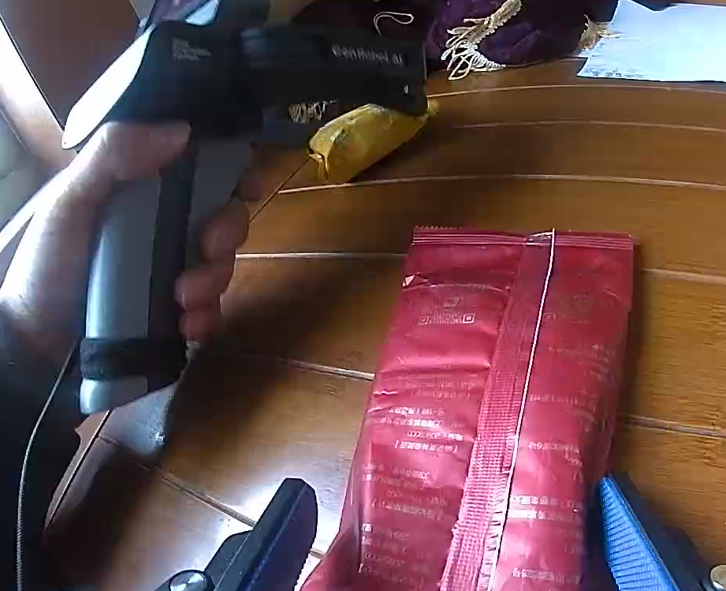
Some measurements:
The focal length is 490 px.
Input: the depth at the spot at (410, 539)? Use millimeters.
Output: 107mm
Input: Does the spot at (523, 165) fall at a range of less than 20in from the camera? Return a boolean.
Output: true
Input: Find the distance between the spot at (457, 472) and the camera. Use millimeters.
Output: 113mm
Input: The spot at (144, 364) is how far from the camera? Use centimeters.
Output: 16.2cm
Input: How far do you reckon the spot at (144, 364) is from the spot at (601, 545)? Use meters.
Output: 0.156m
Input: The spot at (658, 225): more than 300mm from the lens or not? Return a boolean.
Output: false
